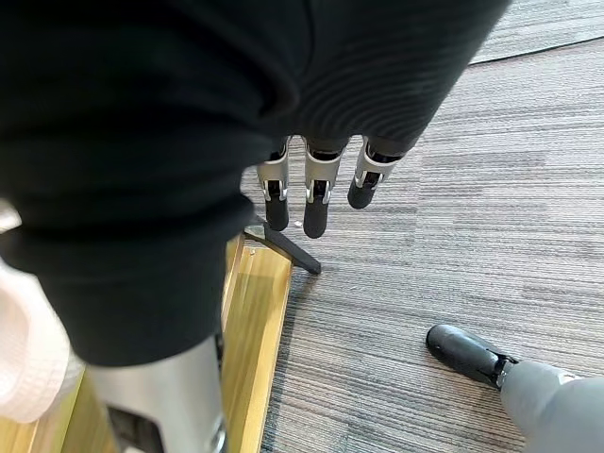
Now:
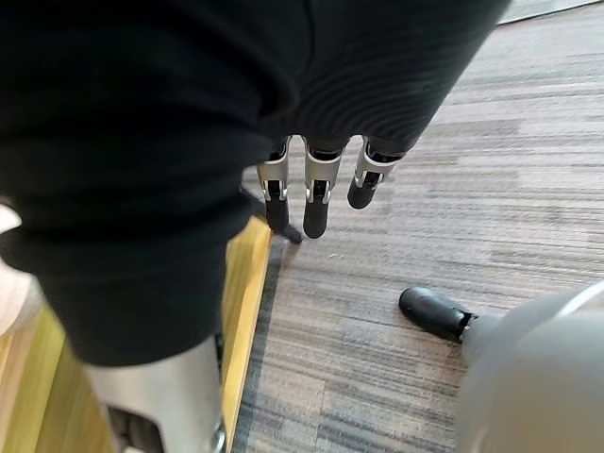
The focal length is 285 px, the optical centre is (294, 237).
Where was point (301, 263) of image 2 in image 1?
[321, 295]
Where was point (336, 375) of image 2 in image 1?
[360, 418]
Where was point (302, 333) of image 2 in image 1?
[323, 370]
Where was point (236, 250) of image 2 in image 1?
[255, 284]
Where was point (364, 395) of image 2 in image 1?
[391, 441]
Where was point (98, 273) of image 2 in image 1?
on the gripper
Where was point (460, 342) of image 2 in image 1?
[497, 387]
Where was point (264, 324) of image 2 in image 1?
[282, 360]
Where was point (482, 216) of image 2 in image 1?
[511, 250]
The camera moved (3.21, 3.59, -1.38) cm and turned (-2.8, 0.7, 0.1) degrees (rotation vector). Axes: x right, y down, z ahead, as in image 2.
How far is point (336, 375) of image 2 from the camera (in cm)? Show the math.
Match in image 1: (360, 418)
Lens distortion: small
With the camera's turn undone = (360, 418) rotated by (2.8, -0.7, -0.1) degrees = (355, 398)
Shift in y = 398 − 375 = 23 px
Pixels from centre = 398 − 237 = 161 px
Depth = (focal length × move down − pixels from centre × move ahead) / shift = (285 × 3.59 − 161 × (-1.38)) / 23 = (1023.15 − (-222.18)) / 23 = 1245.33 / 23 = 54.1 cm
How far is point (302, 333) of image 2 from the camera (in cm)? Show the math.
Match in image 1: (323, 370)
Lens distortion: small
With the camera's turn undone = (323, 370) rotated by (2.8, -0.7, -0.1) degrees = (319, 353)
Shift in y = 353 − 333 = 20 px
Pixels from centre = 353 − 237 = 116 px
Depth = (focal length × move down − pixels from centre × move ahead) / shift = (285 × 3.59 − 116 × (-1.38)) / 20 = (1023.15 − (-160.08)) / 20 = 1183.23 / 20 = 59.2 cm
